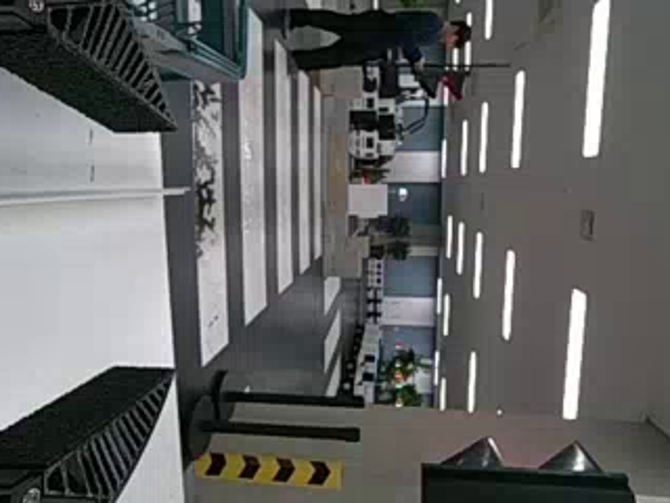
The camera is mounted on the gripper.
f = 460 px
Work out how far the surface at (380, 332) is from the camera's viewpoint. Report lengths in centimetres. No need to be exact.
1272 cm

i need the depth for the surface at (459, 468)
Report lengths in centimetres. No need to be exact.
163 cm

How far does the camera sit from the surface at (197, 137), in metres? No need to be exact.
2.40 m

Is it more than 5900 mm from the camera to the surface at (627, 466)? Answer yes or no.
No

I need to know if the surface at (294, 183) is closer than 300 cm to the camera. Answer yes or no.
No

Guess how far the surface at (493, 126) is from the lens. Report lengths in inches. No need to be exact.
299 in

